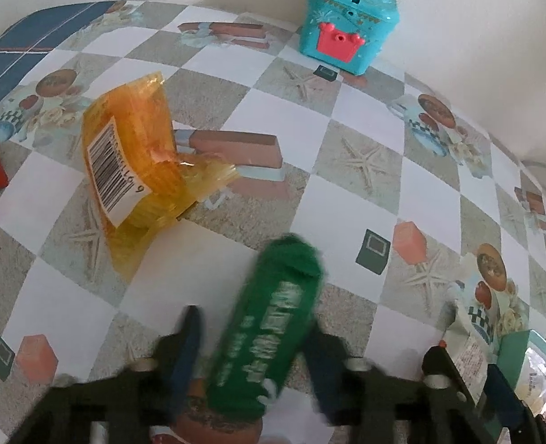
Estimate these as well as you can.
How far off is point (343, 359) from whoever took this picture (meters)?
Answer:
0.077 meters
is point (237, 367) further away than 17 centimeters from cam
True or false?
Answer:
False
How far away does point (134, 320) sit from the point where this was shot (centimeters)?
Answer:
12.0 centimeters
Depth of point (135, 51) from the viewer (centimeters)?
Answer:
20.5 centimeters
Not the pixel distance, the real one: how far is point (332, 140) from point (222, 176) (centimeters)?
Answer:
10.2 centimeters
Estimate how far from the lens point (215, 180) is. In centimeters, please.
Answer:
12.5 centimeters
